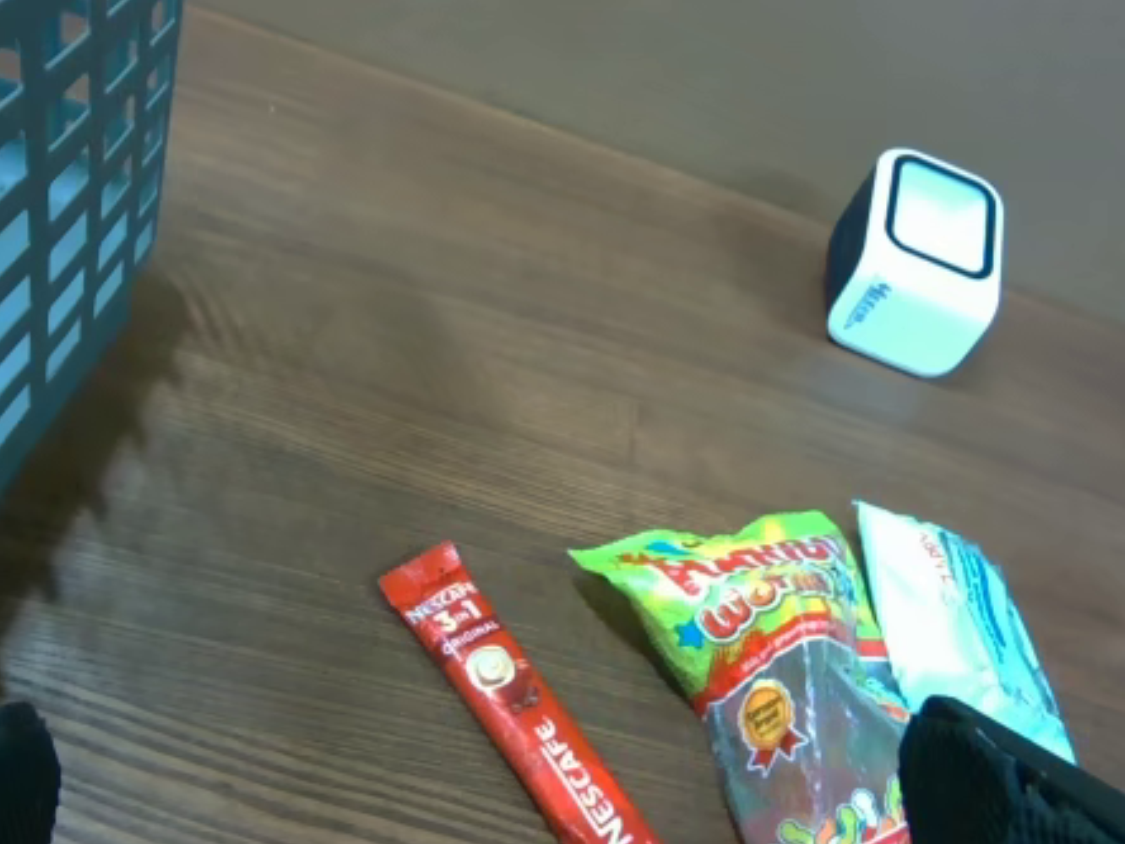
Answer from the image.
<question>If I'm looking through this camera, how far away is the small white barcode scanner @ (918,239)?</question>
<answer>about 49.6 cm</answer>
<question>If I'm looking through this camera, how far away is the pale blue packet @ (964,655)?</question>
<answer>about 33.5 cm</answer>
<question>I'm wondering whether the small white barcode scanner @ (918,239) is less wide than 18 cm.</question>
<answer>yes</answer>
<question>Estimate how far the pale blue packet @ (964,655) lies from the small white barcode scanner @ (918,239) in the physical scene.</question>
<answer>about 27.5 cm</answer>
